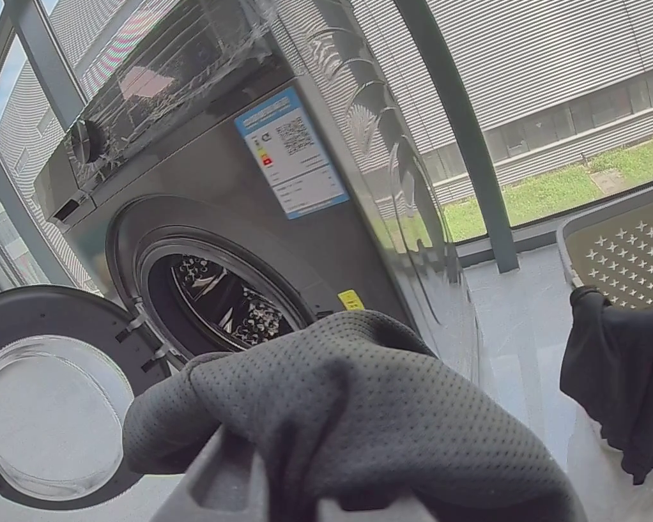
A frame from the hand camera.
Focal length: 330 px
Camera distance of the surface at (389, 245)? -> 0.319m
Guess how far the surface at (292, 23) is from the lens. -> 0.247m
how far apart the surface at (406, 231) and the surface at (145, 99) -> 0.318m
What's the spatial distance between the surface at (389, 245) and the surface at (292, 23)? -> 0.225m
Where along the depth axis is the surface at (522, 304), counting from the camera? -> 0.849m
Camera distance of the surface at (30, 43)? -> 0.986m
